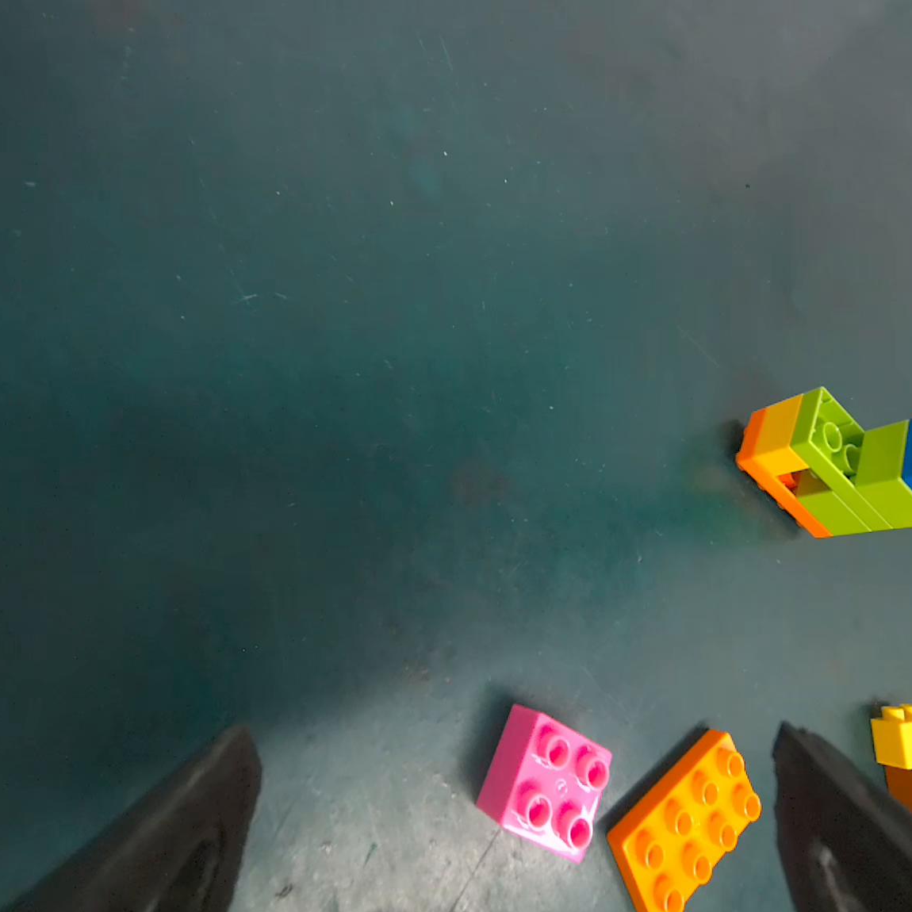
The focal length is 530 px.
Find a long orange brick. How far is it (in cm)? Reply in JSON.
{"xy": [685, 826], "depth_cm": 19.0}
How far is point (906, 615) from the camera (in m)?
0.295
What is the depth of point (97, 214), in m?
0.154
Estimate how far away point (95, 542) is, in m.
0.137
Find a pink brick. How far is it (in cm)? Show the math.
Position in the image: (546, 783)
Endpoints: (491, 761), (599, 803)
Apparent size = √((599 - 491)² + (803 - 761)²) = 116 px
Physical size ≈ 3.6 cm
Distance from the camera = focal length × physical size / apparent size = 530 × 3.6 / 116 = 16.4 cm
